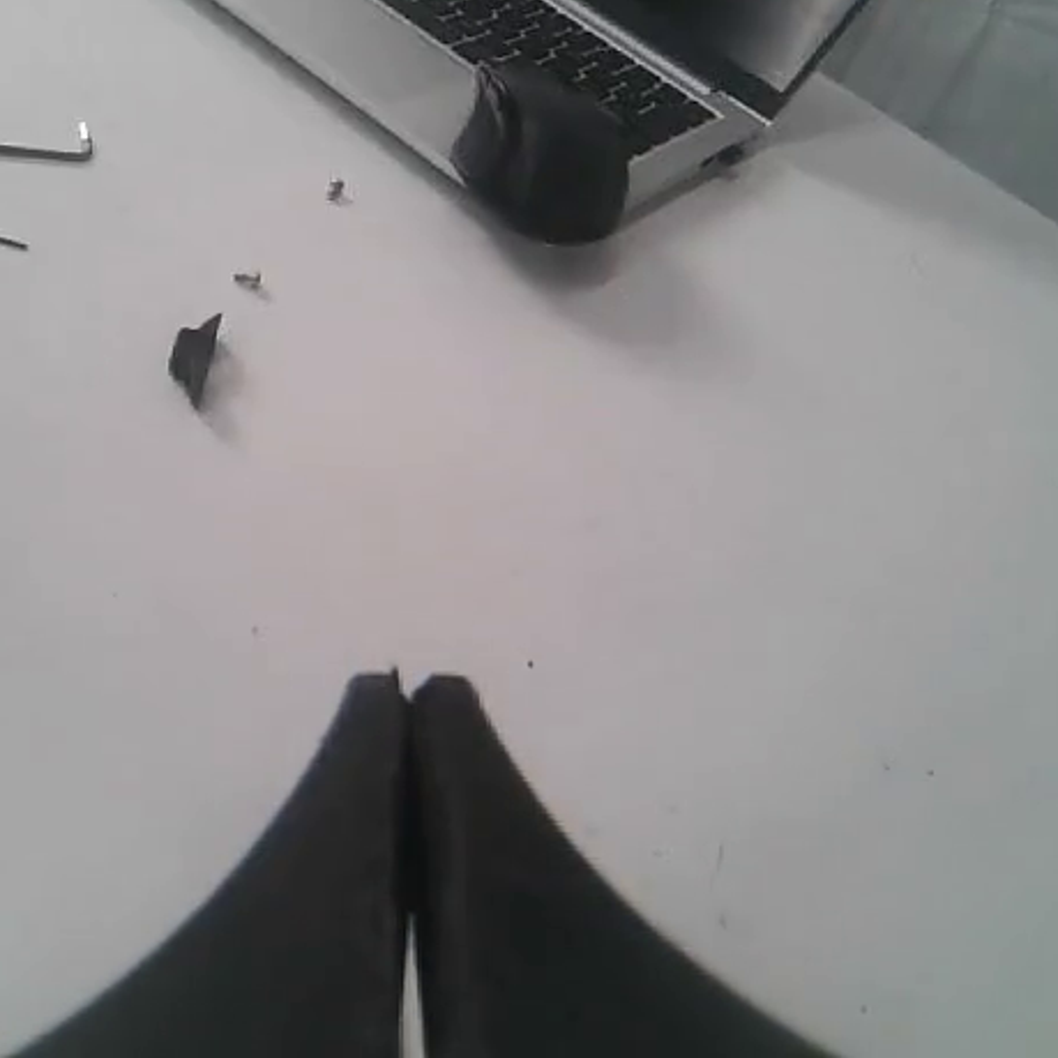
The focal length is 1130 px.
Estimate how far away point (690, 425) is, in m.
0.408
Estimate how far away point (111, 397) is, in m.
0.326
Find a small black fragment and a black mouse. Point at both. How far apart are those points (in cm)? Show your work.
Small black fragment: pixel (197, 344), depth ≈ 34.1 cm
Black mouse: pixel (540, 153), depth ≈ 42.4 cm
Offset in the image plane ≈ 13.8 cm
Depth offset = 42.4 − 34.1 = 8.3 cm
Straight-line distance = √(offset in the image plane² + depth offset²) = √(13.8² + 8.3²) = 16.1 cm
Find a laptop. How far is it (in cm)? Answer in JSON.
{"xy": [692, 44], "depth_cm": 60.1}
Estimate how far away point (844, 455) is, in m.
0.427
